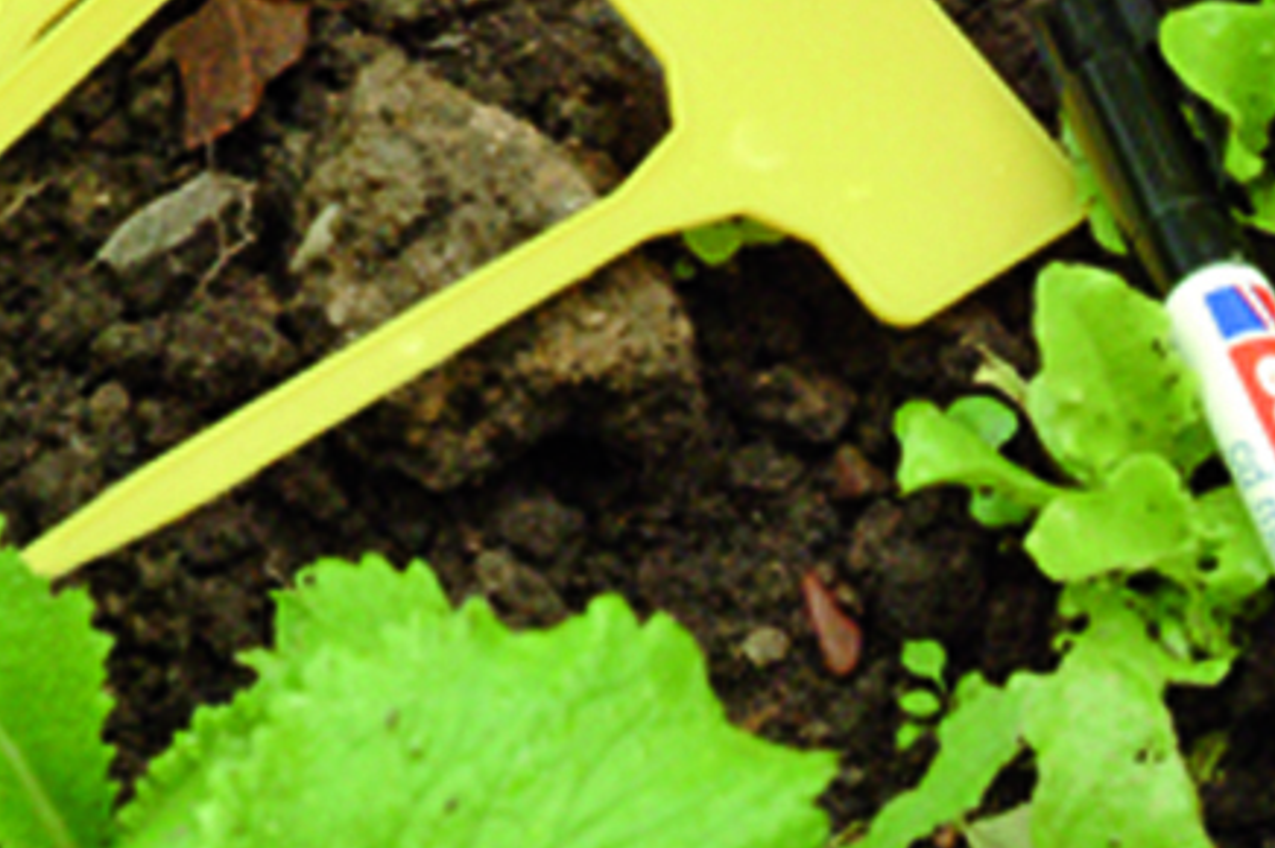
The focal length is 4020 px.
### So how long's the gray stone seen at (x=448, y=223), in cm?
5.9 centimeters

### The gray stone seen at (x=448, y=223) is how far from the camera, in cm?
51.5 centimeters

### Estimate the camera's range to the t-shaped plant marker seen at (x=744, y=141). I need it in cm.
51.7 centimeters

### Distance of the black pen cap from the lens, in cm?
49.9 centimeters

